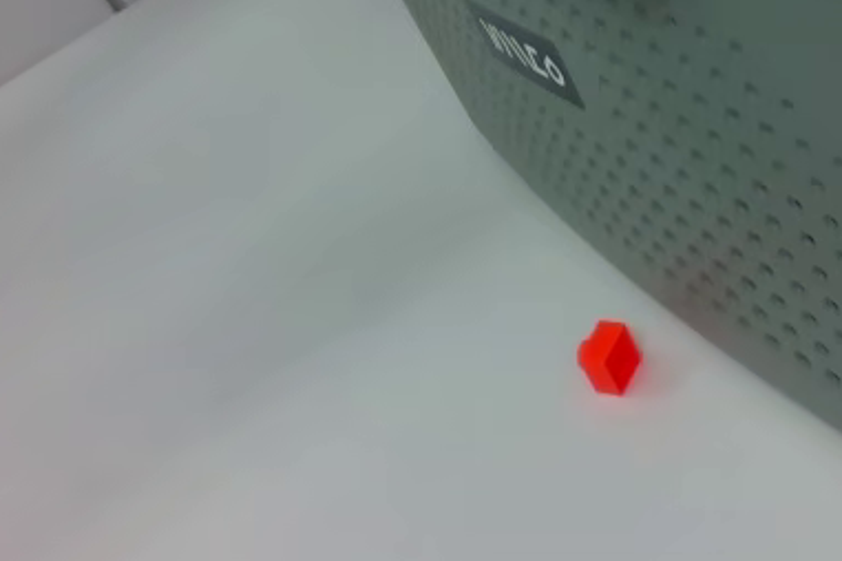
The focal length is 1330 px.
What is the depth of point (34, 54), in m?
0.743
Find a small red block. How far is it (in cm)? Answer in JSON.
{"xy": [608, 354], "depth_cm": 38.5}
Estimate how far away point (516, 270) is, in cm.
45.3
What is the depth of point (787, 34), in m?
0.227
